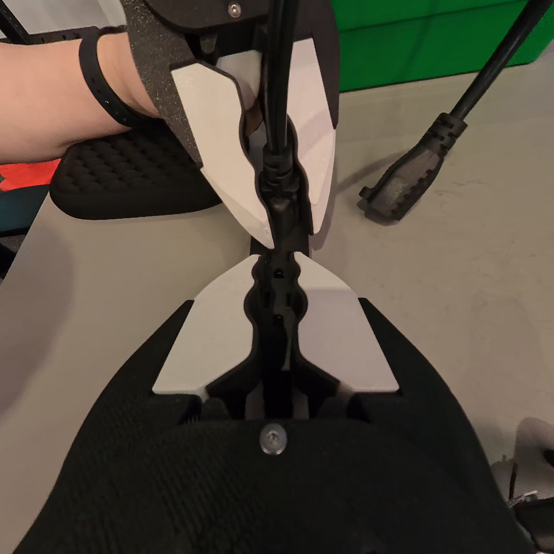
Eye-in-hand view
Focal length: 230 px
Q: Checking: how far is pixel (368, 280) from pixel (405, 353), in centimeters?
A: 9.1
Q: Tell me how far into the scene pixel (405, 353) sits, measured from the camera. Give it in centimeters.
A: 7.4
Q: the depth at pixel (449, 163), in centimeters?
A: 19.3
